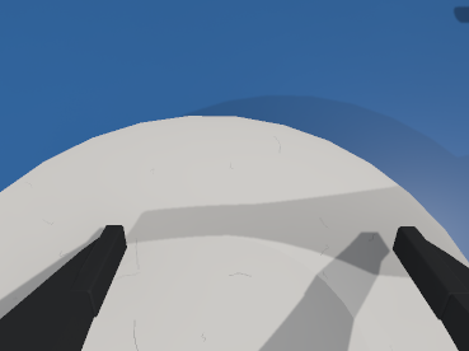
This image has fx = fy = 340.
Prompt: left or right to line up w/ the plate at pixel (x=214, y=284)?
Response: left

Prompt: Would a 15 centimeters advance of the TCP along its approach vector fall short of the spot at pixel (x=431, y=64)? Yes or no?
Response: no

Prompt: Relative to the gripper, is the spot at pixel (x=84, y=178) on the left? Yes or no?
Response: yes

Prompt: What move in the plane perpendicular to the gripper's axis makes the tool tip face the spot at pixel (x=431, y=64) head-on?
Response: right by 8.7 centimeters; up by 4.8 centimeters

Prompt: Determine the vertical component, in the gripper camera image, of the plate's offset from the gripper's pointing line.
Response: down by 2.0 centimeters

